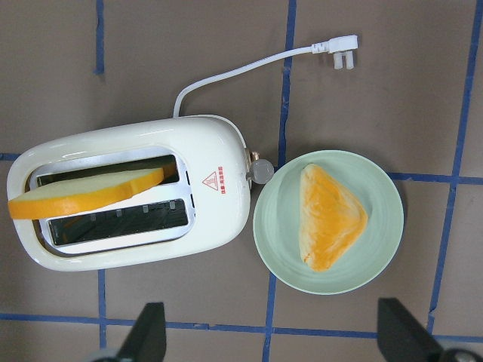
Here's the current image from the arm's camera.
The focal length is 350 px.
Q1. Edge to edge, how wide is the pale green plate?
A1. 20.1 cm

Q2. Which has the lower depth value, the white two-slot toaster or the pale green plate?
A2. the white two-slot toaster

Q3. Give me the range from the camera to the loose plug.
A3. 43.4 cm

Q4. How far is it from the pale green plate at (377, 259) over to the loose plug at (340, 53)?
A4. 27.9 cm

